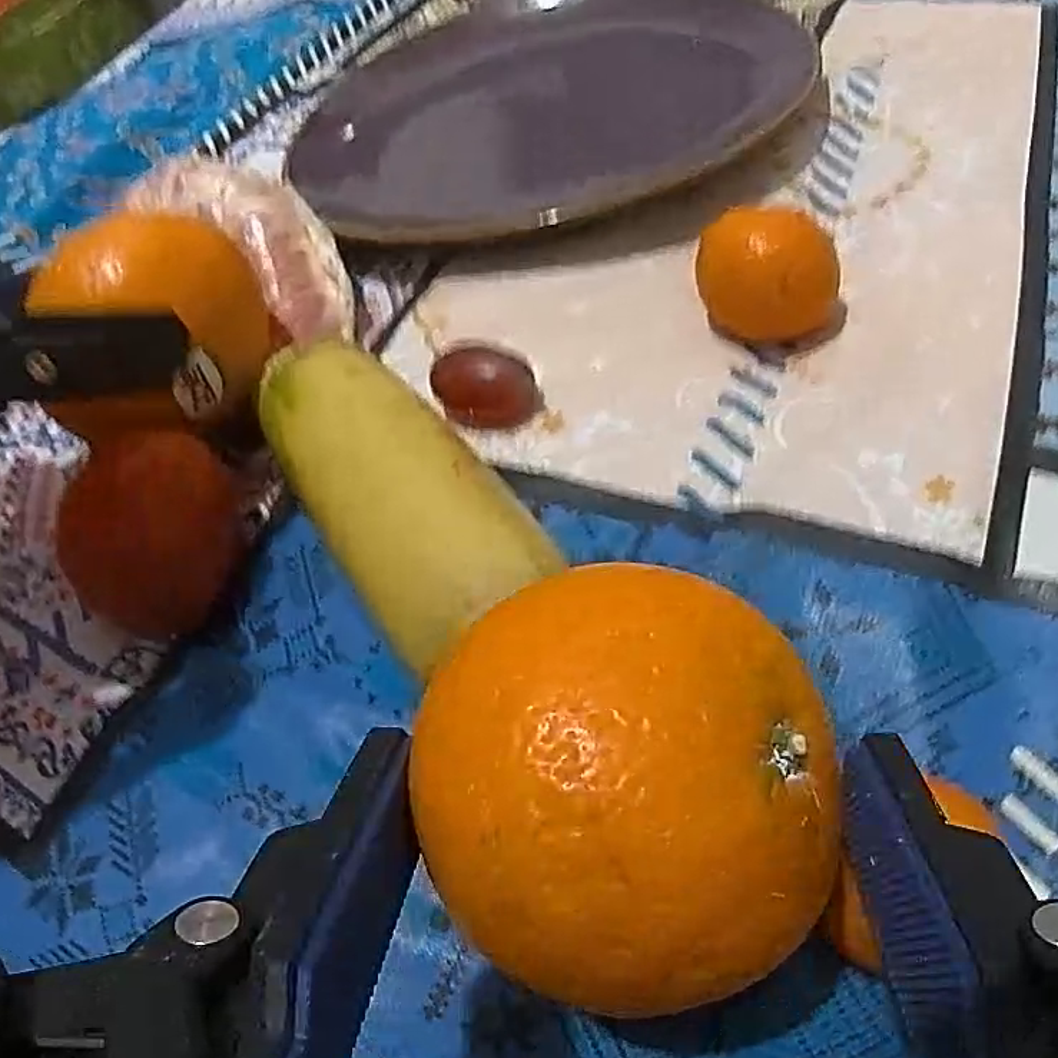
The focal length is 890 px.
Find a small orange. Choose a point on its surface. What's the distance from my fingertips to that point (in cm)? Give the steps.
Where the fingertips would meet: pixel (632, 780), depth ~ 12.9 cm
Small orange: pixel (624, 786), depth ~ 9.5 cm
Ahead = object depth - fingertip depth = 9.5 - 12.9 = -3.4 cm
Right of the fingertips ~ -0.1 cm
Down from the fingertips ~ -0.9 cm
Straight-line distance = sqrt(ahead**2 + right**2 + down**2) = sqrt((-3.4)**2 + (-0.1)**2 + (-0.9)**2) = 3.5 cm
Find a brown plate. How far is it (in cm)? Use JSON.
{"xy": [569, 100], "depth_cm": 30.1}
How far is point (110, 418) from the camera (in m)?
0.184
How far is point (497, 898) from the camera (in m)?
0.096
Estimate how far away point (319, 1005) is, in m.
0.071
